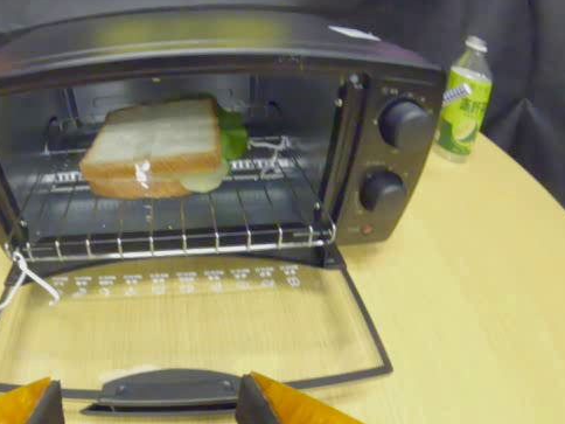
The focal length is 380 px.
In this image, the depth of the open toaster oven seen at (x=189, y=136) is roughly 284 mm.
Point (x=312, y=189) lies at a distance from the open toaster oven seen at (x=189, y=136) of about 107 mm.
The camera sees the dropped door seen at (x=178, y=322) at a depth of 251 mm.
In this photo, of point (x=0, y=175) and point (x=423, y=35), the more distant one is point (x=423, y=35).
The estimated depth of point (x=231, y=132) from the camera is 336 mm.
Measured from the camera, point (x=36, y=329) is 220 mm away.
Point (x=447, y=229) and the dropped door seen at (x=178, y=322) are 287 mm apart.
